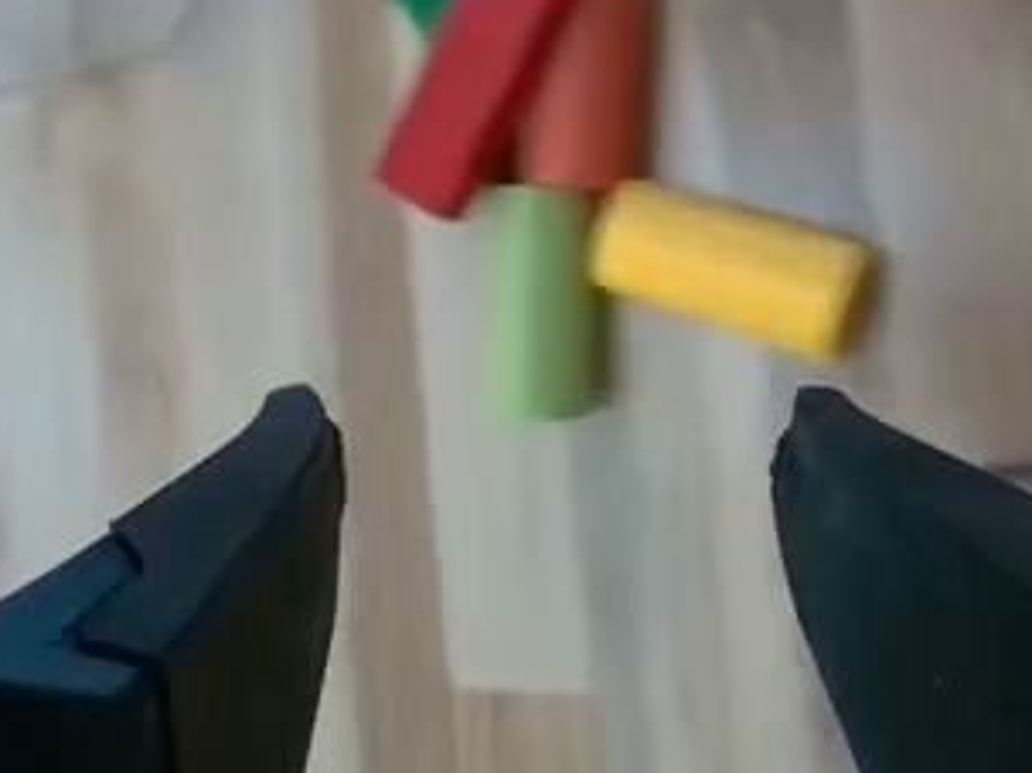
Operator: In which direction, rightward or leftward from the camera, would a sideways sweep of the yellow block at pixel x=740, y=267 bring it into contact with the red block at pixel x=498, y=25?
(A) rightward
(B) leftward
Robot: B
Operator: Which way should the yellow block at pixel x=740, y=267 slide to reach the farther side edge of the photo, left or right?
(A) right
(B) left
Robot: B
